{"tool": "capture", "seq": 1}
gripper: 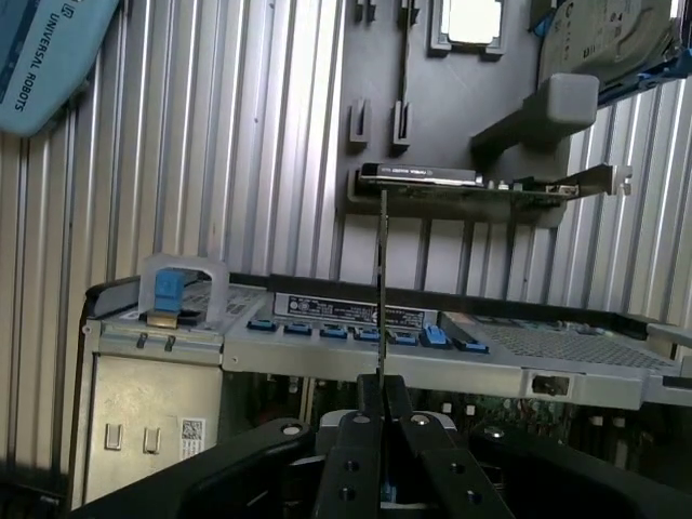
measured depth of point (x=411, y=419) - 11.2 cm.
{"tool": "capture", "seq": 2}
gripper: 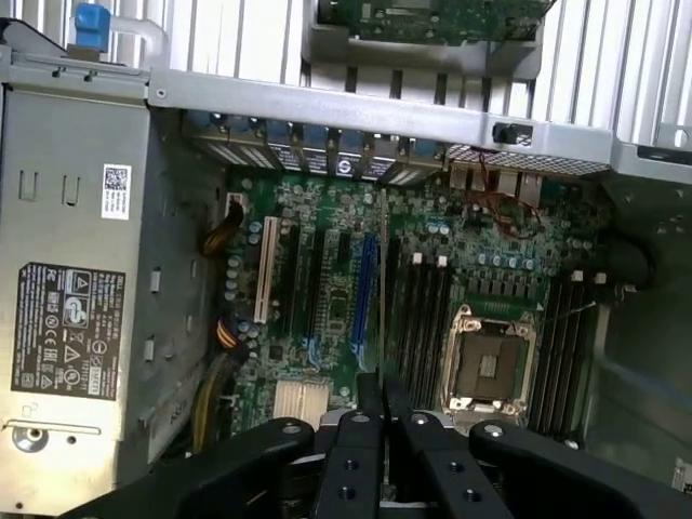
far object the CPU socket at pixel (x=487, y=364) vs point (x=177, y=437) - The CPU socket at pixel (x=487, y=364).
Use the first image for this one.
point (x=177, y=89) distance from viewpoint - 36.8 cm.
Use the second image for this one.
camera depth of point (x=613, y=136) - 20.8 cm.
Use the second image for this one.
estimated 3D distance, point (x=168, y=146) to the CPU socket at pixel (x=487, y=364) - 30.1 cm.
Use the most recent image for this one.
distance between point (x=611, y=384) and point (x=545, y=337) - 6.3 cm.
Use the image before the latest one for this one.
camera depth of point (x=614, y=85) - 27.3 cm.
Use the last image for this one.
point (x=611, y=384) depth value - 35.3 cm.
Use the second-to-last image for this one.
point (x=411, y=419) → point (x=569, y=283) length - 34.5 cm.
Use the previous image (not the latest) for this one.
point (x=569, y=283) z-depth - 39.7 cm.
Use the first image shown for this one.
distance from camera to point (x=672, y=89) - 38.8 cm.
